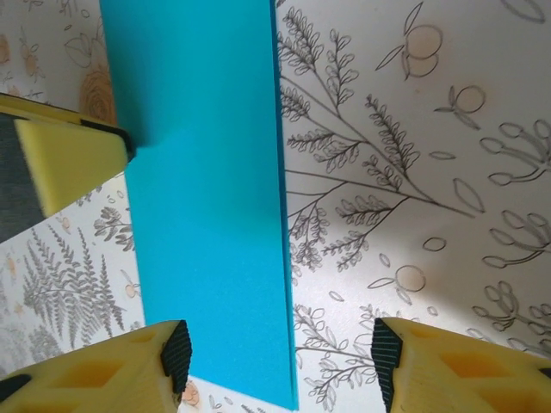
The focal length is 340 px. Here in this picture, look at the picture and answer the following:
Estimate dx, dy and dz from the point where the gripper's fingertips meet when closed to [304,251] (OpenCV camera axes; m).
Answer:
(0.009, -0.019, 0.033)

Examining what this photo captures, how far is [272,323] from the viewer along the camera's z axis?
0.460 ft

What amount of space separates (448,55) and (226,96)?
0.078m

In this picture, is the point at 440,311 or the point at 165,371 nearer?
the point at 165,371

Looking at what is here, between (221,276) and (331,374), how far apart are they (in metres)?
0.061

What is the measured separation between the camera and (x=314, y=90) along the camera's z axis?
0.112 m

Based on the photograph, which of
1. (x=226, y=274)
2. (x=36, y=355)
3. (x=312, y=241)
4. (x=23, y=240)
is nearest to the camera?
(x=312, y=241)

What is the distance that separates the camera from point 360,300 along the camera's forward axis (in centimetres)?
11.7

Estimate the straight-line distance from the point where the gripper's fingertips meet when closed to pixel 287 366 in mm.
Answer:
57

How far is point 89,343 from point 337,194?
0.228 meters

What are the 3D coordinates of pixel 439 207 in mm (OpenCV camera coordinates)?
(47, 0, 98)

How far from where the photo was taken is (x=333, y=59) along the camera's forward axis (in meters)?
0.106

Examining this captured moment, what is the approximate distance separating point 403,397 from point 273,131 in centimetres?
9.0

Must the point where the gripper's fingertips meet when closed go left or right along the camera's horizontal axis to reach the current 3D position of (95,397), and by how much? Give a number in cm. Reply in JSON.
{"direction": "left", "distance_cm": 3.2}

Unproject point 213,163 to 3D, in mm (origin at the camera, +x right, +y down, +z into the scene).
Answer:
(-27, -18, 140)

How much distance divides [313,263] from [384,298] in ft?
0.090

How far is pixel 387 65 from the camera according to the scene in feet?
0.321

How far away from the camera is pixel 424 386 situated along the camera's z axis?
0.065m

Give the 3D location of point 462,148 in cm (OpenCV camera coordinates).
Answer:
(5.1, -1.6, 9.2)

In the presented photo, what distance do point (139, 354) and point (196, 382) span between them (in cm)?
12.7

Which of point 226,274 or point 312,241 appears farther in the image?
point 226,274

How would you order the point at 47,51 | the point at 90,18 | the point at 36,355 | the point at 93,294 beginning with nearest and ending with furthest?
the point at 90,18
the point at 47,51
the point at 93,294
the point at 36,355

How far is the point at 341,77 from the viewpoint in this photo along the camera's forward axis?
0.348 feet

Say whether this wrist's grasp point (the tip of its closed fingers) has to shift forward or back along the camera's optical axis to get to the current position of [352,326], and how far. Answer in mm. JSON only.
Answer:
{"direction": "forward", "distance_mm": 28}

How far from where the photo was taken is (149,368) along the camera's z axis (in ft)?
0.218

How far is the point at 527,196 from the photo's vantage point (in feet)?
0.281

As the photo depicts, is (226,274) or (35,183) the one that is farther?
(226,274)
